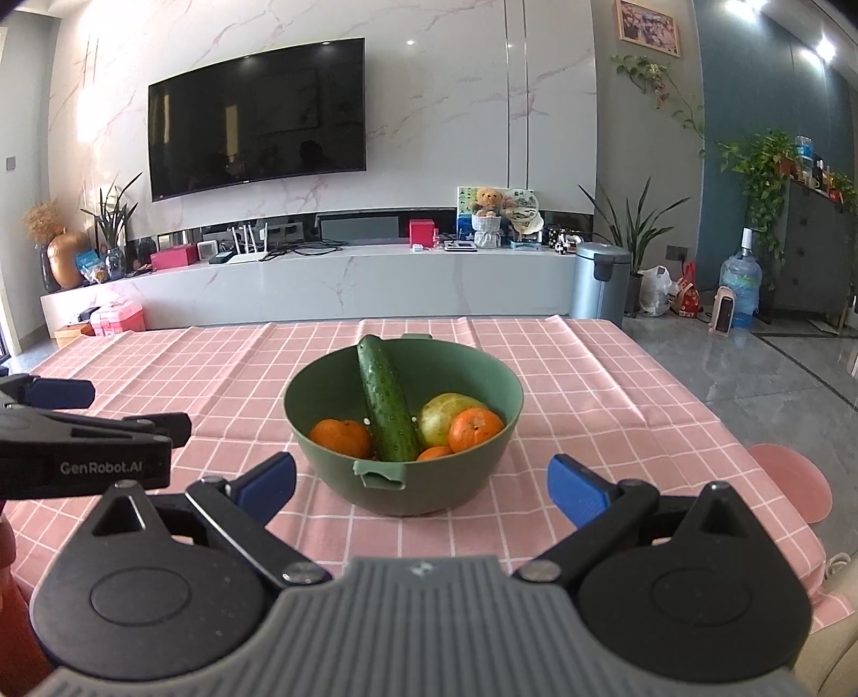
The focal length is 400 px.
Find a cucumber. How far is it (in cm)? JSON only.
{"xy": [394, 434], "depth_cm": 32.8}
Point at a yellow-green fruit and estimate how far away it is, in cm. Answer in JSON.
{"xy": [436, 415], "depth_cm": 33.2}
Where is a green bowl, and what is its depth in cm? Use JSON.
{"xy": [326, 390], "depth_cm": 37.3}
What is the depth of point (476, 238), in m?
1.87
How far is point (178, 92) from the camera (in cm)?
144.5
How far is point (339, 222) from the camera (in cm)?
195.2
